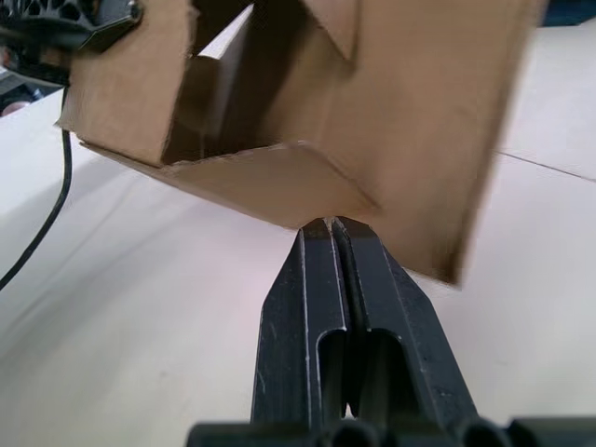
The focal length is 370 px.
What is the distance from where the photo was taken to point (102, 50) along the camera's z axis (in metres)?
0.123

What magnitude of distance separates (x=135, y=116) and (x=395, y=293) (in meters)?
0.086

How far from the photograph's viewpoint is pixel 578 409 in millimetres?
147

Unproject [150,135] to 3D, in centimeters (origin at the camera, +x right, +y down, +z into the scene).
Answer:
(-3.9, -2.3, 9.8)

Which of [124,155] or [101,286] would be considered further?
[101,286]

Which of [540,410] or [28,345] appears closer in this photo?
[540,410]

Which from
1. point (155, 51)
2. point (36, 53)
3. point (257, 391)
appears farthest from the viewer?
point (36, 53)

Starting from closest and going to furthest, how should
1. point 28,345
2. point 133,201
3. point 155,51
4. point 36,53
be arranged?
1. point 155,51
2. point 36,53
3. point 28,345
4. point 133,201

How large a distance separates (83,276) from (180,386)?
0.143 metres

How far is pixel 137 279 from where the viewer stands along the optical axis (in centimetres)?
26.8

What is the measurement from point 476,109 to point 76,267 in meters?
0.307

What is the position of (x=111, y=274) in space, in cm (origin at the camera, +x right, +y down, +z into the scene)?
(-14.2, 4.1, 27.9)

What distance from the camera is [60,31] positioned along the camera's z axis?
0.419ft

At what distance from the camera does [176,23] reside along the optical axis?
0.096 meters

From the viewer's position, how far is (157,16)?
0.101 metres

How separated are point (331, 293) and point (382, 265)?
13 millimetres

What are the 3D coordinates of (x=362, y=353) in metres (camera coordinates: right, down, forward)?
(0.011, 0.022, 0.061)

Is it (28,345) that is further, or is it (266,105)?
(28,345)

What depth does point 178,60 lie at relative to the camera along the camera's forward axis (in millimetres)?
94

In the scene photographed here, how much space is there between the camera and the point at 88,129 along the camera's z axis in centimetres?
12.7

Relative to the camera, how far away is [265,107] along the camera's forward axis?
15.7 centimetres

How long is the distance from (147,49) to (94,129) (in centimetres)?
3.8
